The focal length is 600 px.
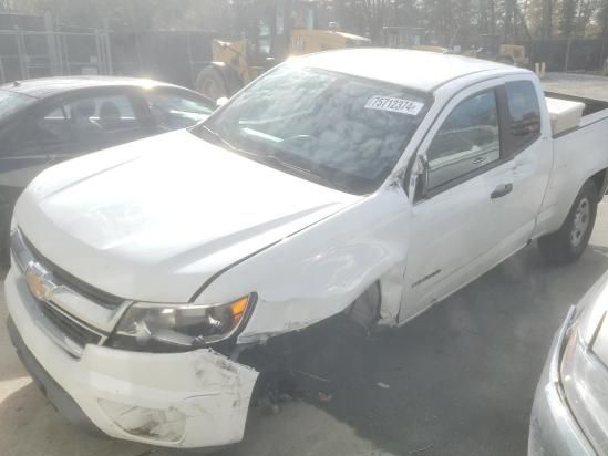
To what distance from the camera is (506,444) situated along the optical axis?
2949mm

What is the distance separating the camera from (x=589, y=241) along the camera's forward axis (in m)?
6.01

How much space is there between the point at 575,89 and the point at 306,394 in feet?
76.7

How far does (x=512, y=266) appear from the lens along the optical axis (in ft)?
17.4

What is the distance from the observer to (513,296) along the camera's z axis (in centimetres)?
468

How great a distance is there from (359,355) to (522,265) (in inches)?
93.2

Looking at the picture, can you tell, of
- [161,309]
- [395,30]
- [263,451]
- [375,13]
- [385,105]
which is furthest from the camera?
[375,13]

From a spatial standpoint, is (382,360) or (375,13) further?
(375,13)

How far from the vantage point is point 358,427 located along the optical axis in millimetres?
2998

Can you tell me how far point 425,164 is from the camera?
3134 millimetres

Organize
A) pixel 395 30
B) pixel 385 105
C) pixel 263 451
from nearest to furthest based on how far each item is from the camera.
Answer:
1. pixel 263 451
2. pixel 385 105
3. pixel 395 30

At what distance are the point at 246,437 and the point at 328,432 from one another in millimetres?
405

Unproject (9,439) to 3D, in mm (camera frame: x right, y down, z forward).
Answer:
(-1377, 992, 2811)

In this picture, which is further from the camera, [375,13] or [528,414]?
[375,13]

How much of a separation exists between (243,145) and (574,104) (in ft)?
10.2

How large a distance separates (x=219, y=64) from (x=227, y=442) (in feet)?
41.1

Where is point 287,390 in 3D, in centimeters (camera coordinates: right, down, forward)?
(-8, 82, 304)

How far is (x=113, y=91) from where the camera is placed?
5131 millimetres

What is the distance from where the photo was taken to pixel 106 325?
7.36 ft

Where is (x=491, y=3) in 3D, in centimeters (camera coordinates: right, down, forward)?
(1393, -1669, 4448)

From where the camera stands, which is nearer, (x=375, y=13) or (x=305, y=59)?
(x=305, y=59)

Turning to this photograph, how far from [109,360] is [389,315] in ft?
4.71

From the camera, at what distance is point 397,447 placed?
287cm
